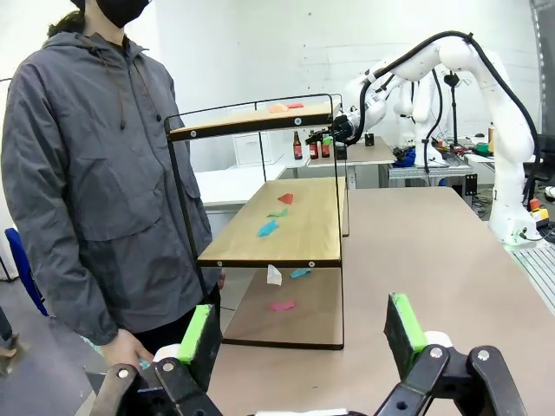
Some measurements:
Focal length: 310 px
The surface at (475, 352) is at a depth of 8.1 centimetres.
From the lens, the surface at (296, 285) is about 62.7 centimetres away.
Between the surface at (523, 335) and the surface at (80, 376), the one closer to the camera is the surface at (523, 335).
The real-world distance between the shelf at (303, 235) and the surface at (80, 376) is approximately 168.0 centimetres.
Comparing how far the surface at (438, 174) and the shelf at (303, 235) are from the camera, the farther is the surface at (438, 174).
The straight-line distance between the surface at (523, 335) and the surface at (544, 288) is 43.3 centimetres.
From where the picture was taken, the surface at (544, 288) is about 63.5 centimetres away.
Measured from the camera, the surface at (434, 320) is 46.3 centimetres away.
